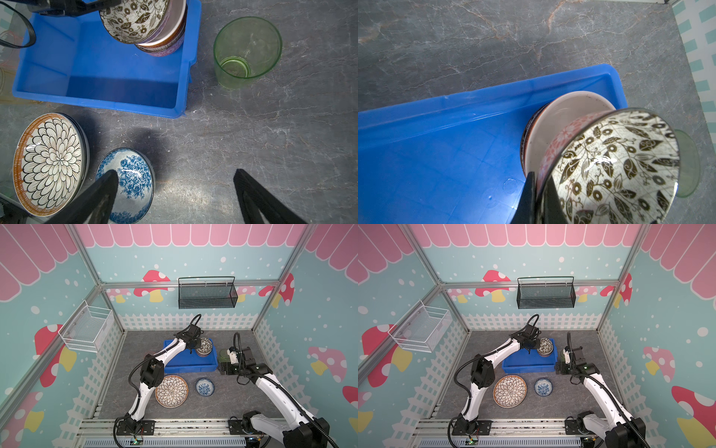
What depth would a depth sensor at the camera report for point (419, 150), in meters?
0.163
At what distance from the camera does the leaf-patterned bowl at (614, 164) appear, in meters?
0.130
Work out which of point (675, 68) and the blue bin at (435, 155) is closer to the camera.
blue bin at (435, 155)
